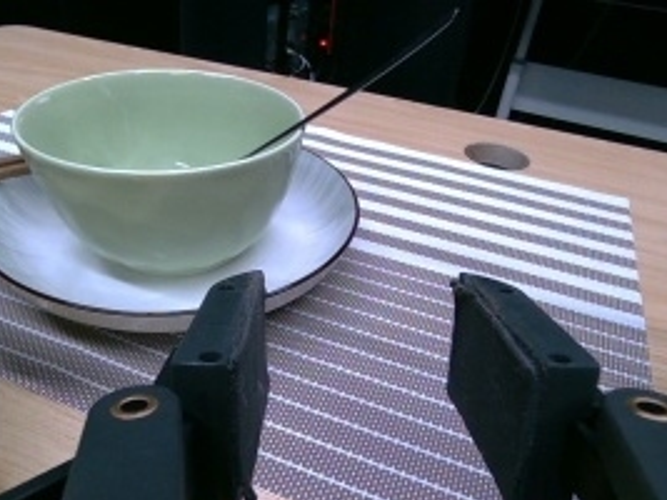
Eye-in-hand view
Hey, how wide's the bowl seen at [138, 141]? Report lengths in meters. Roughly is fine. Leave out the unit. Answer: 0.10
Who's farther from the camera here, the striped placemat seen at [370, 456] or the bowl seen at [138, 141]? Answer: bowl
